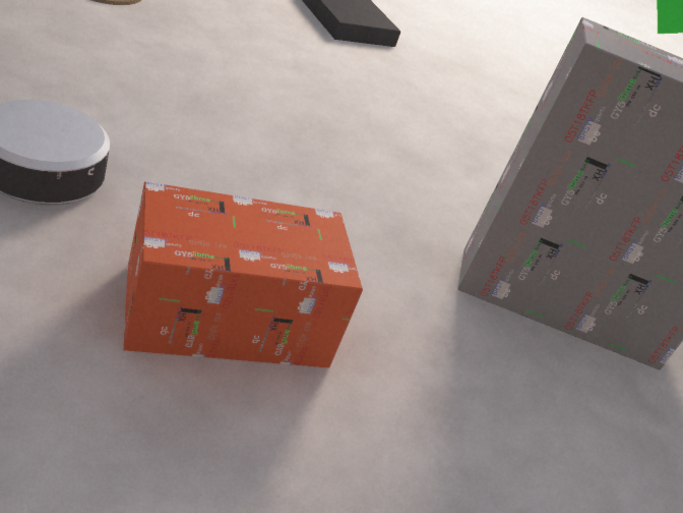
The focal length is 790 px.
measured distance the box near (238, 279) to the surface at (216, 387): 6.8 cm
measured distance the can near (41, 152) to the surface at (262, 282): 19.0 cm
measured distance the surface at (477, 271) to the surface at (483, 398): 11.2 cm
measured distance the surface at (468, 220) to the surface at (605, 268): 15.6 cm
